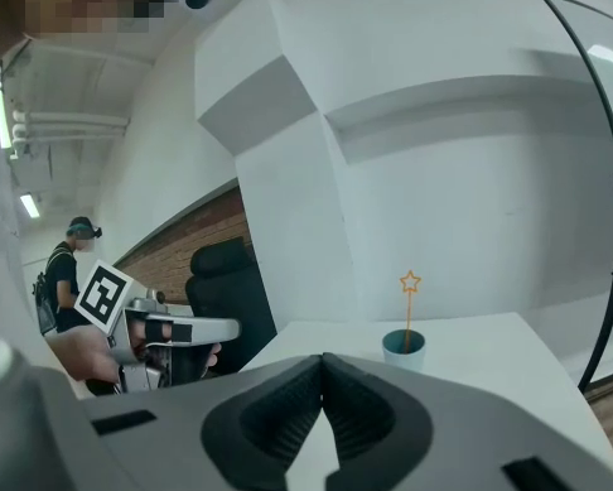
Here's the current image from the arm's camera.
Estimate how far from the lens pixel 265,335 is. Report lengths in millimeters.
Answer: 884
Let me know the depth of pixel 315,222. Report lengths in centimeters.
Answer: 61.5
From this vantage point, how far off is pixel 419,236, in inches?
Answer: 24.3
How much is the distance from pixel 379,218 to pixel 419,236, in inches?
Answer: 6.4
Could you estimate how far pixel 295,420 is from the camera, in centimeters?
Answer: 6.7
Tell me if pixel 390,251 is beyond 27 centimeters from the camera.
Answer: yes
